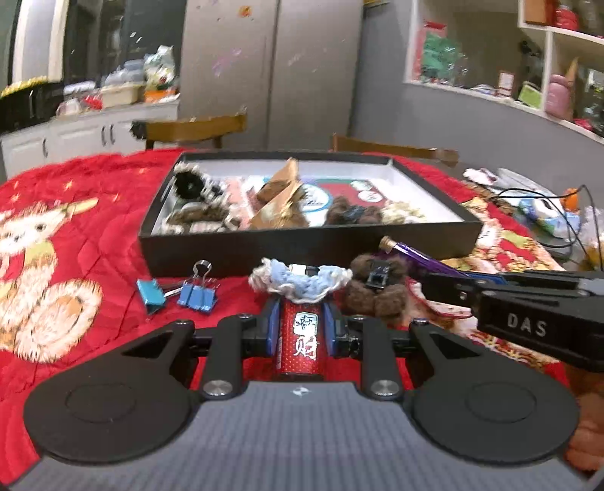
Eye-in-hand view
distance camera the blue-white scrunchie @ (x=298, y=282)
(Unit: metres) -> The depth is 0.147m.
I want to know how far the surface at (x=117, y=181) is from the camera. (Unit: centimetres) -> Roughly 35.5cm from the viewpoint.
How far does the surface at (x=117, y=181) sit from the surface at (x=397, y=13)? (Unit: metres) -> roughly 1.514m
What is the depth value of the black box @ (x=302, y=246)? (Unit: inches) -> Around 8.4in.
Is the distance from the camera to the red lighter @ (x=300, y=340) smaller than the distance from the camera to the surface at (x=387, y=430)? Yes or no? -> No.
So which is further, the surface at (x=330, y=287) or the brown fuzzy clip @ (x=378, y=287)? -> The brown fuzzy clip @ (x=378, y=287) is the more distant one.
